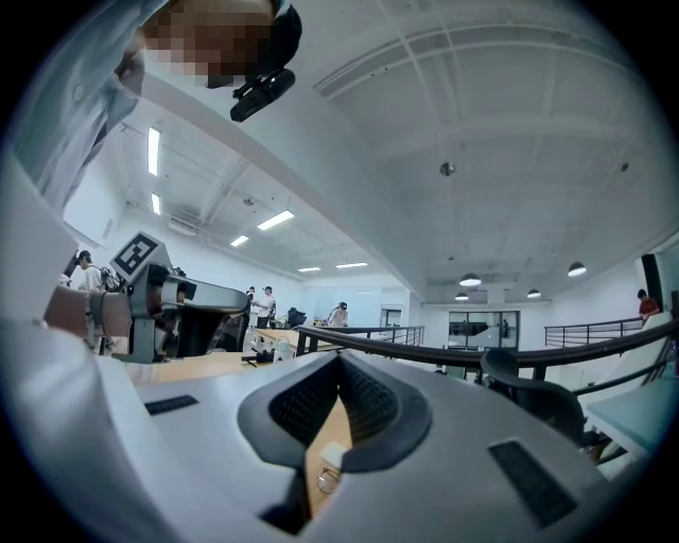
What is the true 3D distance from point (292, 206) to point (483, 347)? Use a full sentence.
Between point (292, 206) and point (483, 347), the distance is 855.1 centimeters.

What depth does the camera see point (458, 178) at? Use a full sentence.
The distance between the lens and point (458, 178) is 214.8 centimeters.

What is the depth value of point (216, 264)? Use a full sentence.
Point (216, 264) has a depth from the camera of 467.2 centimeters.

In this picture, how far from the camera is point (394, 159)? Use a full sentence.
The z-distance from the camera to point (394, 159) is 215.7 centimeters.

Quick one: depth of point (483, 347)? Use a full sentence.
The camera sees point (483, 347) at a depth of 487.6 centimeters.

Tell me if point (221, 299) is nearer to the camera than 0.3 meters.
yes

